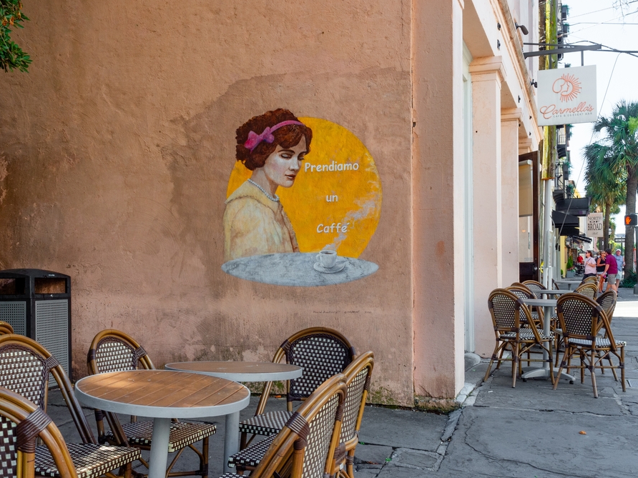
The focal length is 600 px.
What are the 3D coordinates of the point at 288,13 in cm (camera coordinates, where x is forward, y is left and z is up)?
(633, 32, 238)

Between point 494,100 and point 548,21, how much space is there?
10.7 meters

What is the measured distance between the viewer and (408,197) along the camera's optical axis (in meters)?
5.85

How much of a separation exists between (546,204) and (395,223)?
7.58 meters

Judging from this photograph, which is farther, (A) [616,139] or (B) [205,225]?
(A) [616,139]

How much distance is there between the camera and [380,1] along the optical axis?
596 cm

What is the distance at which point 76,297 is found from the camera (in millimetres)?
7209

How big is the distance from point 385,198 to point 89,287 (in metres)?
3.72

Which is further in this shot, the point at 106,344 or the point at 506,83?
the point at 506,83

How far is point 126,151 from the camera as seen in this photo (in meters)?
7.00

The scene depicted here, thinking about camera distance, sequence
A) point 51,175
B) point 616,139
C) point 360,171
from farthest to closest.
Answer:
point 616,139 → point 51,175 → point 360,171

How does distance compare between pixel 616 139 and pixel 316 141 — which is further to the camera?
pixel 616 139

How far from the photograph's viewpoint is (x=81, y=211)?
7.23 metres

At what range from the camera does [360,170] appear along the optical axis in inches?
238

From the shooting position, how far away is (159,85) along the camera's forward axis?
22.5ft

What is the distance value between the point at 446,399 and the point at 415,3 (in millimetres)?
3848

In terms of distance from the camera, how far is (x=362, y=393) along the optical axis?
9.80ft

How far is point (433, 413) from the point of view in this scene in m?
5.62

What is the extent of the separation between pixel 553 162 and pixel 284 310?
55.1ft

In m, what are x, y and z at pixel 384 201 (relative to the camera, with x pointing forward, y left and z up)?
(5.94, -0.65, 0.37)

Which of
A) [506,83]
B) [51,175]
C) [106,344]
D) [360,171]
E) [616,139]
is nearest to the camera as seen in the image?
[106,344]

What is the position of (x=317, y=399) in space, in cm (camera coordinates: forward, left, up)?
(218, 1, -58)

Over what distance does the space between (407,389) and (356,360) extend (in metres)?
3.22
